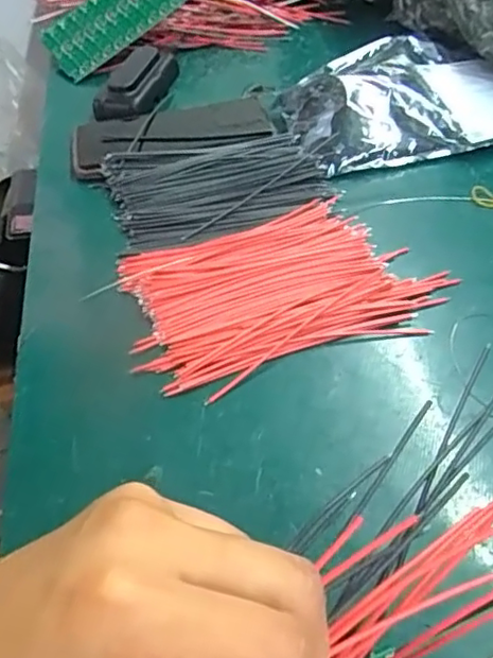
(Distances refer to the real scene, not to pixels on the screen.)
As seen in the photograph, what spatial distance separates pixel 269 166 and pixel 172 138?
0.305 ft

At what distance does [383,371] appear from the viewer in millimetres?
351

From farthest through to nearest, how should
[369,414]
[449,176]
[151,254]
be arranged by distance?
[449,176] → [151,254] → [369,414]

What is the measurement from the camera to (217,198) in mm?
456

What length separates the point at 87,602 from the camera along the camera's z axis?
144 millimetres

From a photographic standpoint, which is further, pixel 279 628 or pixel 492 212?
pixel 492 212

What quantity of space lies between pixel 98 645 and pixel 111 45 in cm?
59.7

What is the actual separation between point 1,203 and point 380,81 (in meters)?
0.535

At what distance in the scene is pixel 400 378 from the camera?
1.137ft

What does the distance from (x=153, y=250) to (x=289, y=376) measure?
0.455ft

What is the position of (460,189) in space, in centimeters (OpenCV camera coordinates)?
(15.9, -10.4, 45.1)

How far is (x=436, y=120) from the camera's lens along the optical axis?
47.2 centimetres

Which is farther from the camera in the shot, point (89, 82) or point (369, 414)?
point (89, 82)

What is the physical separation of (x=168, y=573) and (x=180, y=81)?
0.535 metres

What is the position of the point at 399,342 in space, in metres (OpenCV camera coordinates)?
(0.090, 0.007, 0.362)

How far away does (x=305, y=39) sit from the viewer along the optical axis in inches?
24.87

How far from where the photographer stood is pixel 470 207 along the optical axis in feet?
1.429

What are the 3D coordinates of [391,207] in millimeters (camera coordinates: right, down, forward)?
(105, -88, 444)

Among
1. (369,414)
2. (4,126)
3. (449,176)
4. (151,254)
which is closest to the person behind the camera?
(369,414)

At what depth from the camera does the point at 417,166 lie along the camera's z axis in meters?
0.473

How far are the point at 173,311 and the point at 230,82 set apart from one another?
1.018 ft

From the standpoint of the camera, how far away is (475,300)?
1.240ft
